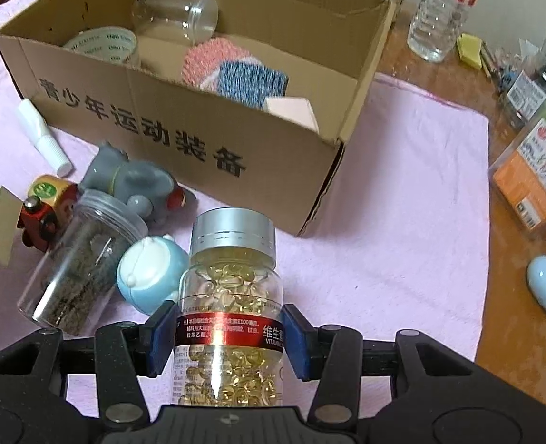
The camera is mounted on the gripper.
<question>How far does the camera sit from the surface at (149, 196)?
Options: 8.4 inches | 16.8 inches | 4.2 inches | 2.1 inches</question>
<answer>8.4 inches</answer>
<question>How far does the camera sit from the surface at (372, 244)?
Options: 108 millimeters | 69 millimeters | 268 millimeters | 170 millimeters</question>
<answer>268 millimeters</answer>
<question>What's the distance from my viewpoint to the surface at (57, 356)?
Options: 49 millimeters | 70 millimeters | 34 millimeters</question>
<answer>70 millimeters</answer>
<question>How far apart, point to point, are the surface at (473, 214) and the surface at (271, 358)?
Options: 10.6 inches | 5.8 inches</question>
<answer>10.6 inches</answer>
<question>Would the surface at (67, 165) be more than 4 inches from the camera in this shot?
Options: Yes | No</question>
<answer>Yes</answer>
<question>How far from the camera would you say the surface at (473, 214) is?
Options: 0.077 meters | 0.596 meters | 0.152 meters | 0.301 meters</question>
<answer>0.301 meters</answer>
